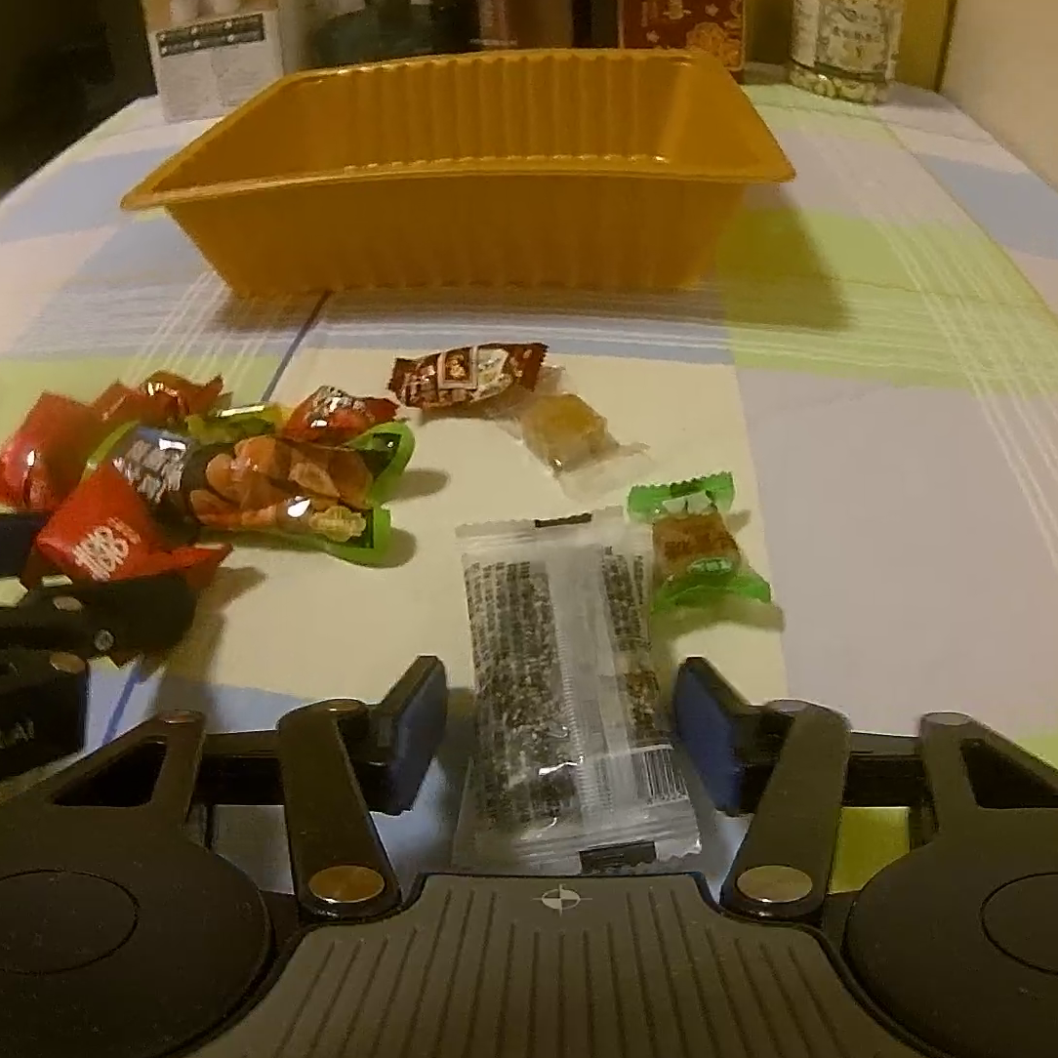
If a pointer moved straight across the picture from right to left, would it pass the brown packet located at (465, 376) before the green-wrapped sweet?

No

Which side of the frame should the arm head for if it wants to avoid the green-wrapped sweet: left or right?

Left

